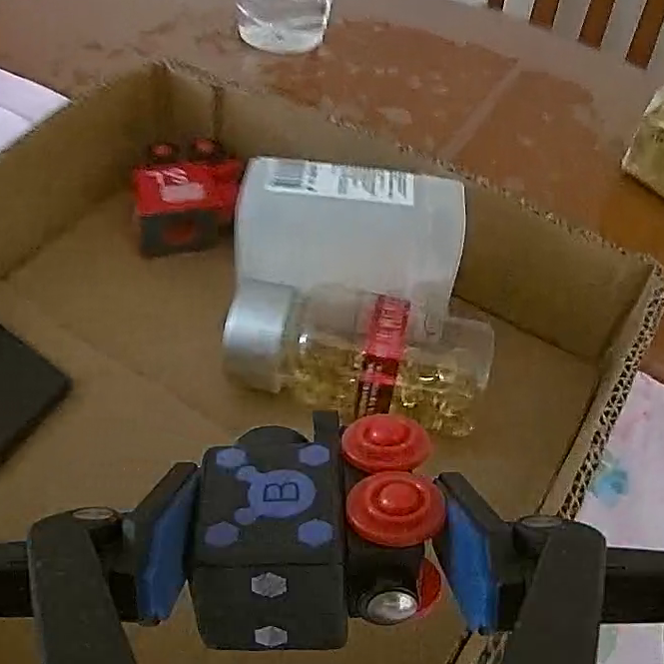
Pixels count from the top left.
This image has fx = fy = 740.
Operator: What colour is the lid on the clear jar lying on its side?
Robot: The jar's lid is silver.
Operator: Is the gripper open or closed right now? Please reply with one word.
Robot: Open
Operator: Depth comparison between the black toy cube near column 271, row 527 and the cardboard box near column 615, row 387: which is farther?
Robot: cardboard box
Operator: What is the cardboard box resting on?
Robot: The cardboard box is on a table.
